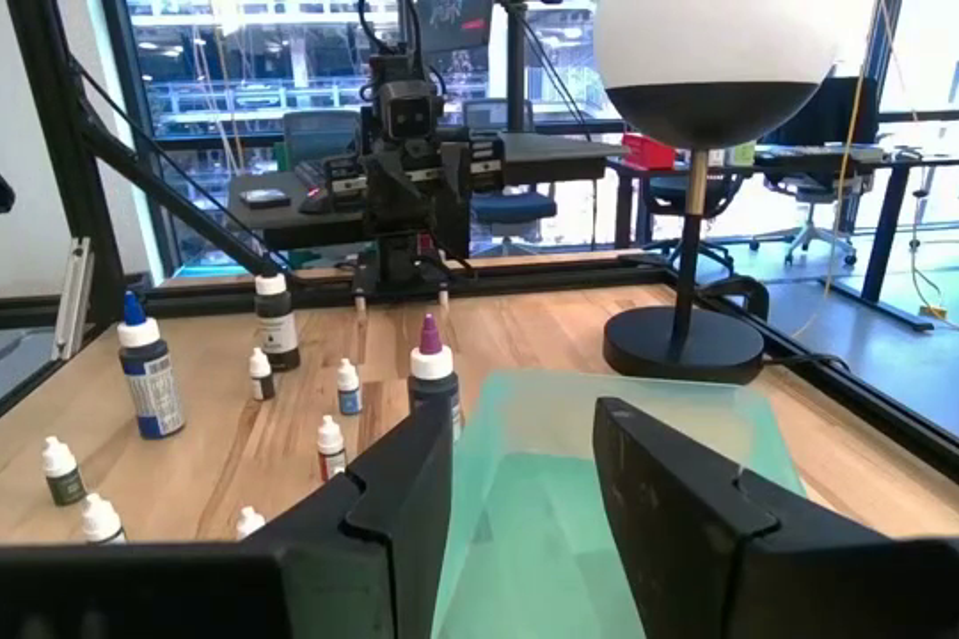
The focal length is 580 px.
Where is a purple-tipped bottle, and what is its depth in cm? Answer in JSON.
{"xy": [432, 382], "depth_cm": 36.9}
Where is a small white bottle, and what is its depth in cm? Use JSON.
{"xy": [103, 531], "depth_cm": 32.6}
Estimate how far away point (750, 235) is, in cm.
366.2
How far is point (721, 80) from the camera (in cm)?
42.4
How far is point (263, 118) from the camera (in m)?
3.359
